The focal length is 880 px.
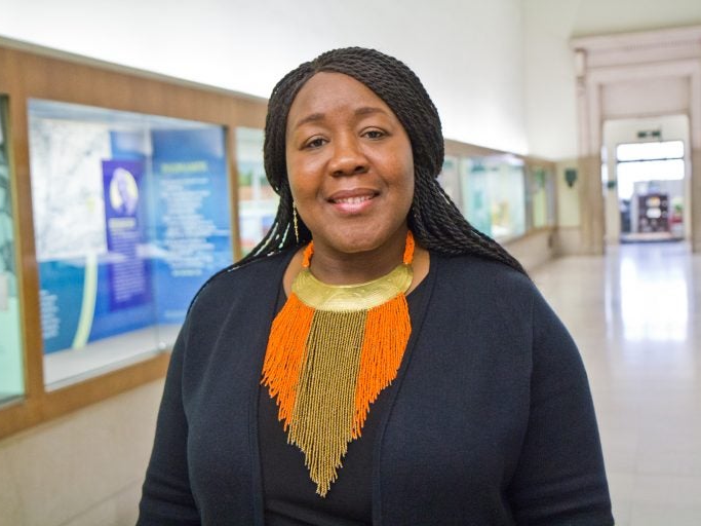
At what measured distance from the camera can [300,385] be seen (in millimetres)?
1770

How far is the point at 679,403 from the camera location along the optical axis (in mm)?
6843

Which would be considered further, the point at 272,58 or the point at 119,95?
the point at 272,58

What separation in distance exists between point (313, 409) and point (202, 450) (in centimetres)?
24

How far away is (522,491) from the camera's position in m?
1.71

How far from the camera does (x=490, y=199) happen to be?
48.4ft

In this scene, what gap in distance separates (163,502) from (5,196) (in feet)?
8.06

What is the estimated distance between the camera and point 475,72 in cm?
1753

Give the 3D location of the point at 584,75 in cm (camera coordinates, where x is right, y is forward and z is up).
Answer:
(675, 2524, 540)

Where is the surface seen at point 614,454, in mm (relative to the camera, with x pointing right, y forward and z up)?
(1675, 5556, -1216)

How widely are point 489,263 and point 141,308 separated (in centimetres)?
368

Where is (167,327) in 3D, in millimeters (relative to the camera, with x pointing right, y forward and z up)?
(-1115, 5382, -391)

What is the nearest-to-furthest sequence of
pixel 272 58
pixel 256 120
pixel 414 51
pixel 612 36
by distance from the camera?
pixel 256 120 → pixel 272 58 → pixel 414 51 → pixel 612 36

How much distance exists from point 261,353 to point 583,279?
16.6 m

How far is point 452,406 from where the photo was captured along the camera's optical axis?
5.41 feet

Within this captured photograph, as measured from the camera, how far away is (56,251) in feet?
14.3

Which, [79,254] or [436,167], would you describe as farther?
[79,254]

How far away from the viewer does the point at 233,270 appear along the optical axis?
2.04 meters

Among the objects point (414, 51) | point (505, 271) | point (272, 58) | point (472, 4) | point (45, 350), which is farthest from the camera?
point (472, 4)

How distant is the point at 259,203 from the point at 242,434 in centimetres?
442

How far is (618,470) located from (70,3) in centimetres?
418

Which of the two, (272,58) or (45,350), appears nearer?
(45,350)

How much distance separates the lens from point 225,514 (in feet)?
5.69
